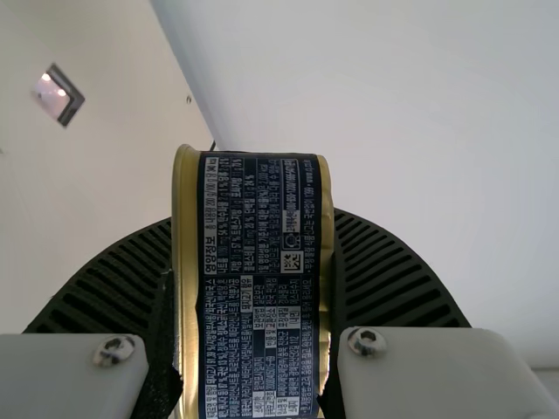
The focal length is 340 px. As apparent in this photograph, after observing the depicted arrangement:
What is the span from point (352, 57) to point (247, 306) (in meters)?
0.561

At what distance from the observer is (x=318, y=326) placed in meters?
0.104

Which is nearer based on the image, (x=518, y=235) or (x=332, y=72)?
(x=332, y=72)

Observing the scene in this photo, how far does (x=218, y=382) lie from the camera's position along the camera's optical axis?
102 mm

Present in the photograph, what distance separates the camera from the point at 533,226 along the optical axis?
0.765m

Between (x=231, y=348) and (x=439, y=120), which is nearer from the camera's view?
(x=231, y=348)

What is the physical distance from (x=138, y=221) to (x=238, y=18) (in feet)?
1.322

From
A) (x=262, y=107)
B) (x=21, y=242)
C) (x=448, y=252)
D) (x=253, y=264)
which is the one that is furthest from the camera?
(x=448, y=252)

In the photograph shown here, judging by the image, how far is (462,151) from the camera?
2.154 feet

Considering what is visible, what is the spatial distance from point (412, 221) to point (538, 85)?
0.401m

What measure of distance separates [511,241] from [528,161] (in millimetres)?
265

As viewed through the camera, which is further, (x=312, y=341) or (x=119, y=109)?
(x=119, y=109)

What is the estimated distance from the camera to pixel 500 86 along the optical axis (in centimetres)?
55.0

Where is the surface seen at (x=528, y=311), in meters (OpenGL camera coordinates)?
(0.775, -0.334, -1.048)

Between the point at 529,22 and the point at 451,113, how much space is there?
0.166 m

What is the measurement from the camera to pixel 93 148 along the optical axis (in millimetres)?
509

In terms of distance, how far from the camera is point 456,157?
0.671 meters

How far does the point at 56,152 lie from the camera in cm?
45.2

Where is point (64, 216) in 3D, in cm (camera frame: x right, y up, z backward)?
(-31.0, -1.9, -48.6)

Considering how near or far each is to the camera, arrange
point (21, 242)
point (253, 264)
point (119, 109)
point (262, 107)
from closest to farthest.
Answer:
point (253, 264), point (21, 242), point (119, 109), point (262, 107)

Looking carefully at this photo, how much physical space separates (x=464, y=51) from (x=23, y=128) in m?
0.617

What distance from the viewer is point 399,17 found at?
0.502 metres

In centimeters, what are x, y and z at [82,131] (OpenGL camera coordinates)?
(-28.2, 10.4, -48.3)
